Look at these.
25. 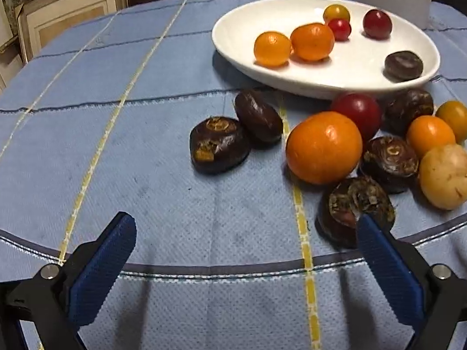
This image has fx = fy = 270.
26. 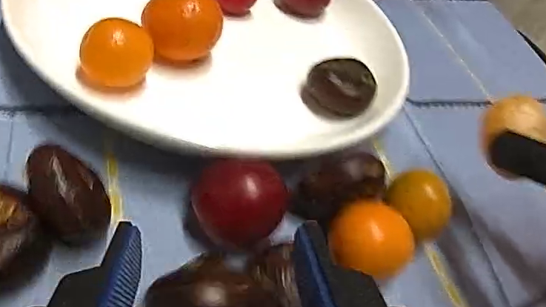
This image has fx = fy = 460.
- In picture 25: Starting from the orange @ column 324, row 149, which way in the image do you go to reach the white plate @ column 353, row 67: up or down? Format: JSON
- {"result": "up"}
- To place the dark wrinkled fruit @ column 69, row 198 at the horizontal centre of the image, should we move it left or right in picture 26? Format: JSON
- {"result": "right"}
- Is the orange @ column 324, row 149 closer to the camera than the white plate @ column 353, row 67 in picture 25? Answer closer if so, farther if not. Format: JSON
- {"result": "closer"}
